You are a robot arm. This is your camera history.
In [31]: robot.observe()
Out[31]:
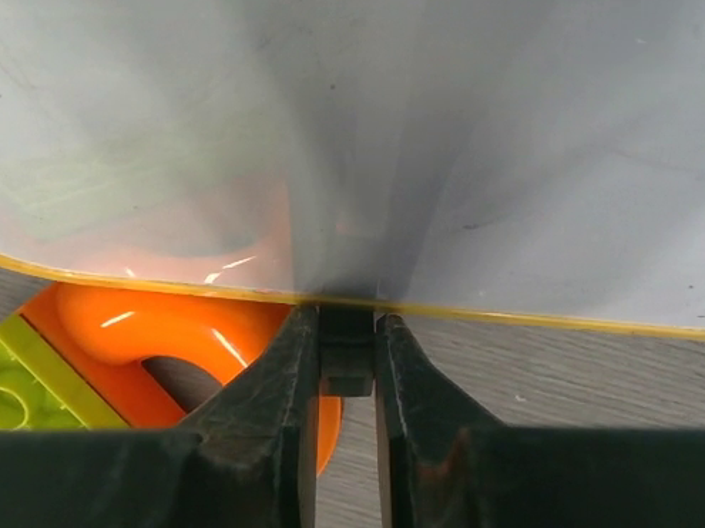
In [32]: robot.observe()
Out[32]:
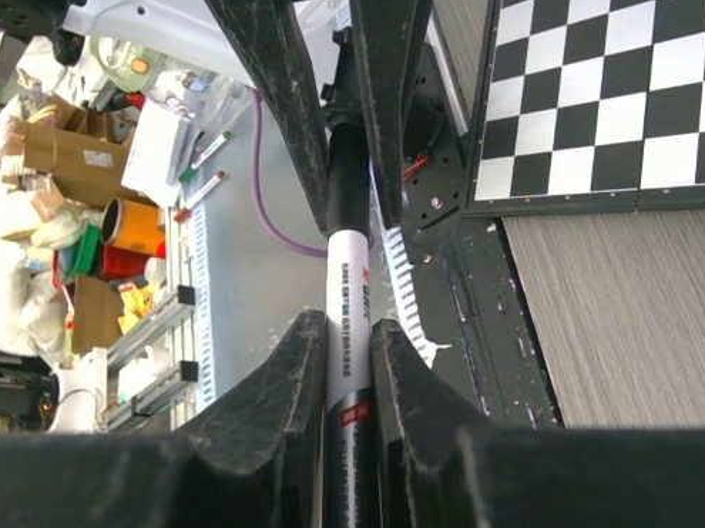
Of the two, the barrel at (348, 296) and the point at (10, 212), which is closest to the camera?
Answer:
barrel at (348, 296)
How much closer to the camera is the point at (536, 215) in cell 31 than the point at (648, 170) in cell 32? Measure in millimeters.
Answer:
334
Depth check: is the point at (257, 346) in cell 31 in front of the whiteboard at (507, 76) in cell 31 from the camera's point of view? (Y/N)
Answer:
N
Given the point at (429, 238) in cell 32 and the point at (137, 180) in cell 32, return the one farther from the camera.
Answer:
point at (137, 180) in cell 32
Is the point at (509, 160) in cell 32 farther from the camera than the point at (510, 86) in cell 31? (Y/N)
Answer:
Y
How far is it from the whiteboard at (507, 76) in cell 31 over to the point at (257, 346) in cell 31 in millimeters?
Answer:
115
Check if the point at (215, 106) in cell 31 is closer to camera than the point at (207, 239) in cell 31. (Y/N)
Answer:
Y
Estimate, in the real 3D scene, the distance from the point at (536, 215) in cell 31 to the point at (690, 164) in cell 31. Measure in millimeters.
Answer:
20
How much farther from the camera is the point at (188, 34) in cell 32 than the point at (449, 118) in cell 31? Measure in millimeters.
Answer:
368
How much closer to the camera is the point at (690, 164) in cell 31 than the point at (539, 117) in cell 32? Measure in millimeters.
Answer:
426
